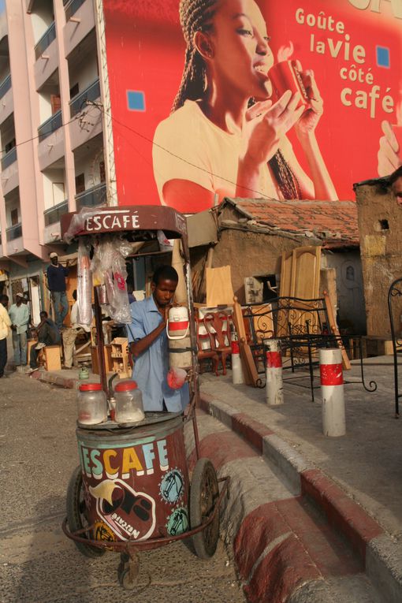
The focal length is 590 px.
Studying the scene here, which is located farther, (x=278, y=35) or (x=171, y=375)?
(x=278, y=35)

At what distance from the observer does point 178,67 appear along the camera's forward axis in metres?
20.8

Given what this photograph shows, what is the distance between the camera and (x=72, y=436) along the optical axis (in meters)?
7.05

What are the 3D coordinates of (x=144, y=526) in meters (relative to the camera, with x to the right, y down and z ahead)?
(-0.30, 1.21, 3.15)

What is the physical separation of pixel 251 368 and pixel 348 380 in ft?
4.18

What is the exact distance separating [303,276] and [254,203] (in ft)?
15.9

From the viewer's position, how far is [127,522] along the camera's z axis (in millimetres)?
3145

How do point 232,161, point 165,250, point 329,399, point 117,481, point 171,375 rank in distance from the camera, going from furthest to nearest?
point 232,161 > point 165,250 > point 329,399 > point 171,375 > point 117,481

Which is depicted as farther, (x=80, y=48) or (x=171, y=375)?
(x=80, y=48)

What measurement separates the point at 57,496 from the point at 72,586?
1596 millimetres

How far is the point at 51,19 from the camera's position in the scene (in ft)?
88.8

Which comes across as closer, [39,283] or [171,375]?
[171,375]

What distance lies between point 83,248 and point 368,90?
78.5ft

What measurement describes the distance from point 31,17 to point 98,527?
92.6 ft

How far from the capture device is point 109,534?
3.17 m

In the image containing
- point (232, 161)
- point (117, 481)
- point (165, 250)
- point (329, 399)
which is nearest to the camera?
point (117, 481)

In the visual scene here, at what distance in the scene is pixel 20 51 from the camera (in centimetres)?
2717

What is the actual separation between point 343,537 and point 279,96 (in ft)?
71.2

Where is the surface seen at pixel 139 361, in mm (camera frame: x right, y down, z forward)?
(-430, 422, 4129)

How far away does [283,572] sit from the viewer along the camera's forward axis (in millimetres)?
2951

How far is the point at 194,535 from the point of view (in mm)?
3418

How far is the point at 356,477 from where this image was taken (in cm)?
373

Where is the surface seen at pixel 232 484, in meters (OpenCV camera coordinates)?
(0.24, 1.37, 4.40)
